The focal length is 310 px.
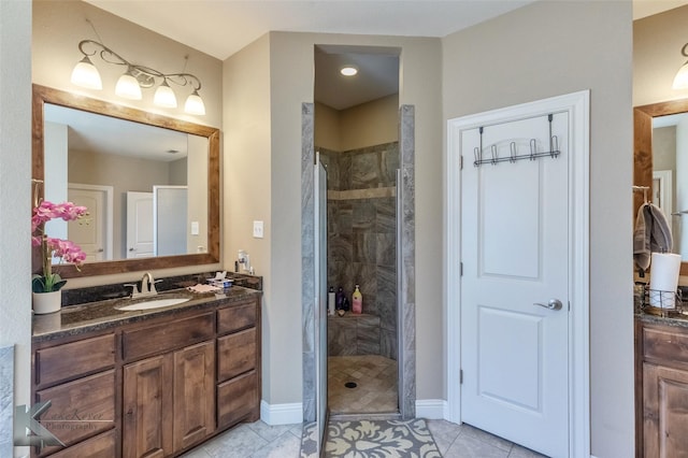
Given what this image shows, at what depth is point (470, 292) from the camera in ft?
7.16

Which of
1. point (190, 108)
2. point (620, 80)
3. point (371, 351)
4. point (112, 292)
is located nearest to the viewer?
point (620, 80)

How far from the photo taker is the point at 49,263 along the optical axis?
5.67 feet

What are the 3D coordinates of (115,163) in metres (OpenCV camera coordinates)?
(-1.53, -0.43, 2.10)

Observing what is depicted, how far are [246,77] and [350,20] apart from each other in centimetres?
89

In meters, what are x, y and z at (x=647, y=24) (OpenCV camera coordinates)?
(1.94, -1.31, 2.01)

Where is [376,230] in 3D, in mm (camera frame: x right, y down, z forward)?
(361, 18, 3453)

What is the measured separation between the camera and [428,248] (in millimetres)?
2287

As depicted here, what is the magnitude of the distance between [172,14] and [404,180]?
190cm

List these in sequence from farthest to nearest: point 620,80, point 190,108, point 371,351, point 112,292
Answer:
point 371,351 > point 190,108 > point 112,292 > point 620,80

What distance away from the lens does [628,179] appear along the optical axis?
169 cm

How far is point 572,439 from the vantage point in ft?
5.95

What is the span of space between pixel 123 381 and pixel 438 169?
230cm

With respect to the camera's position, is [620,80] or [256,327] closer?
[620,80]

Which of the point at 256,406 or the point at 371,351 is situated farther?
the point at 371,351

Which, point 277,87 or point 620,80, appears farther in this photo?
point 277,87

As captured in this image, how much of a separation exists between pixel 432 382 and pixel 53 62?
317 cm

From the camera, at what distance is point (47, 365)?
4.60 ft

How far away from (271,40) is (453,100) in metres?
1.37

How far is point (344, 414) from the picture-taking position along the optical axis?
7.70 ft

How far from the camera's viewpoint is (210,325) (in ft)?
6.58

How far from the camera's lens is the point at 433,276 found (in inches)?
90.3

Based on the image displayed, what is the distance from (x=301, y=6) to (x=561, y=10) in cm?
157
